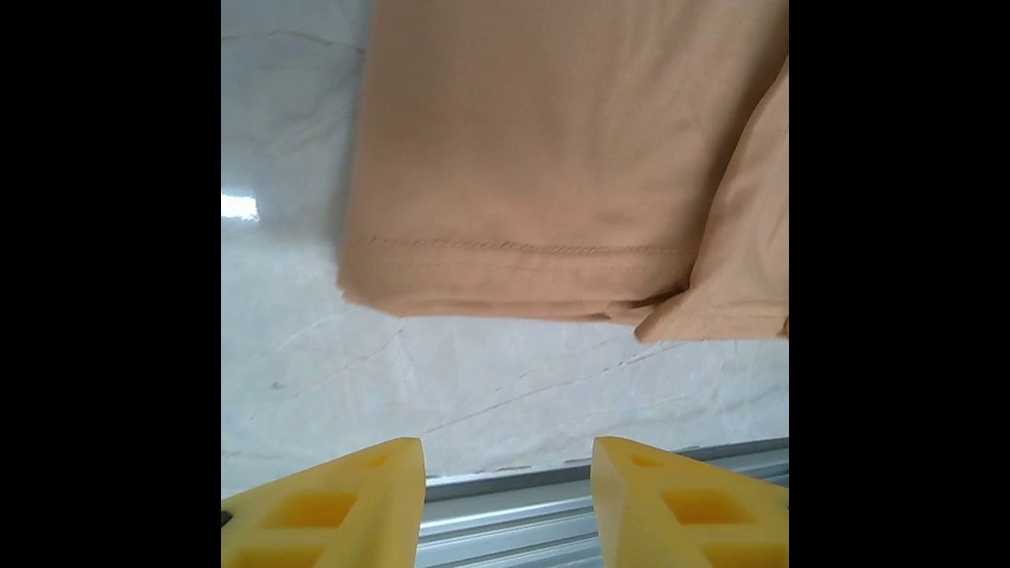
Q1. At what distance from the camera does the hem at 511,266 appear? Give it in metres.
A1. Maybe 0.143 m.

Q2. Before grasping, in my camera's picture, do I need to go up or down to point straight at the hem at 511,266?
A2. Up in the wrist-cam view.

